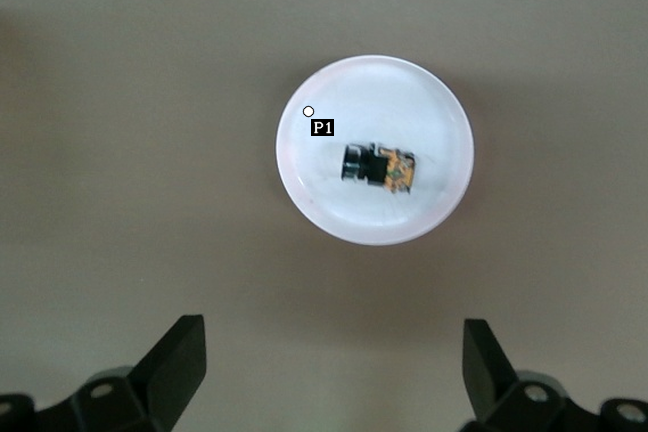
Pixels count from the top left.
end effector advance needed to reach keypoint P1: 0.264 m.
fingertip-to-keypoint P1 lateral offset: Left by 0.043 m.
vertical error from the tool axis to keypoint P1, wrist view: Up by 0.084 m.
